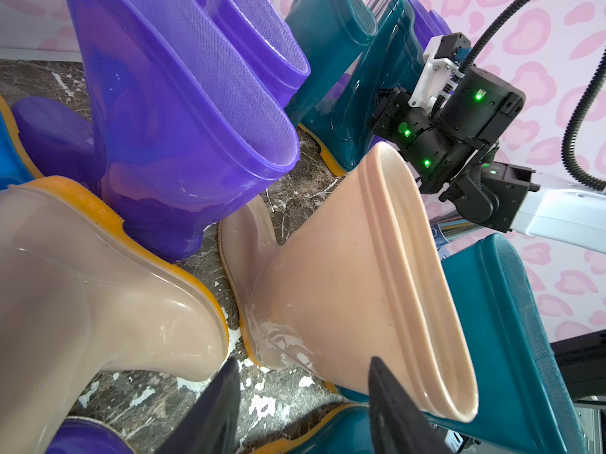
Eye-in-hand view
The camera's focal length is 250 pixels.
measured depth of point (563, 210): 26.6 centimetres.
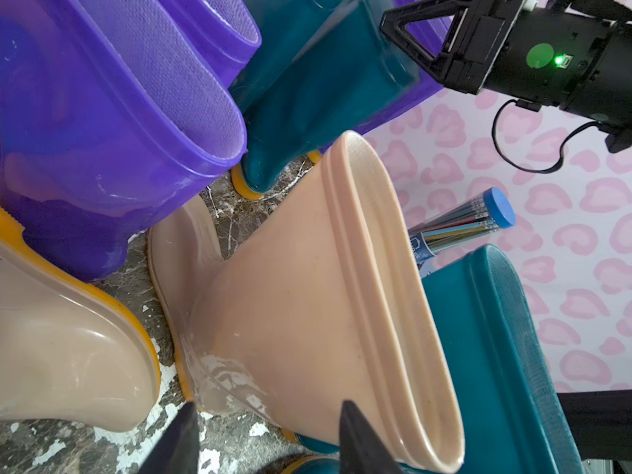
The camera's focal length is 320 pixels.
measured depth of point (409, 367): 18.2 centimetres.
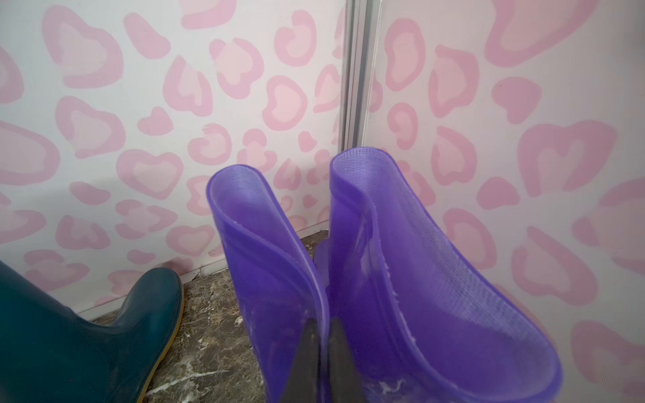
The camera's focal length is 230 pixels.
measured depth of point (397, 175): 15.3 centimetres.
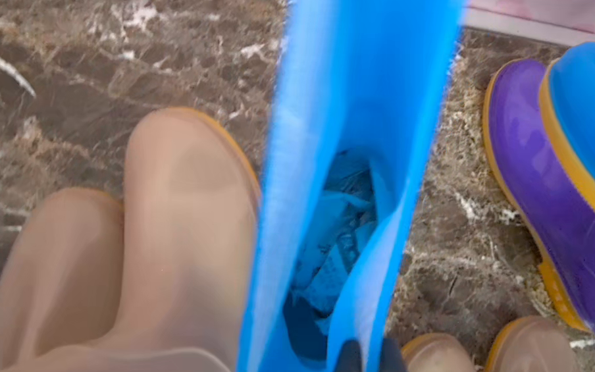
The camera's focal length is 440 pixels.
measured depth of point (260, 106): 37.9 centimetres.
